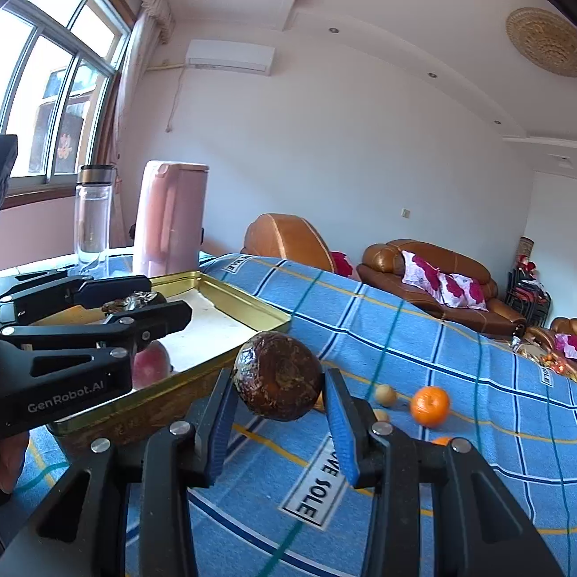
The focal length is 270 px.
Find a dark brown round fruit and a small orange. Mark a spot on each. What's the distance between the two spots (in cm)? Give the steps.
Dark brown round fruit: at (276, 371), depth ≈ 10.5 cm
Small orange: at (431, 401), depth ≈ 24.2 cm
Gap in the image plane ≈ 17.9 cm
Depth gap = 24.2 - 10.5 = 13.7 cm
Straight-line distance = sqrt(gap in the image plane^2 + depth gap^2) = sqrt(17.9^2 + 13.7^2) = 22.5 cm
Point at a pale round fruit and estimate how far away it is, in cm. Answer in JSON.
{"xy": [385, 393], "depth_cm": 27.4}
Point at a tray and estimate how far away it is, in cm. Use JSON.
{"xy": [131, 417], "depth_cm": 16.6}
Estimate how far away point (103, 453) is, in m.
0.058
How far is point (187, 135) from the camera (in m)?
2.045
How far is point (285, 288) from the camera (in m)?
0.471
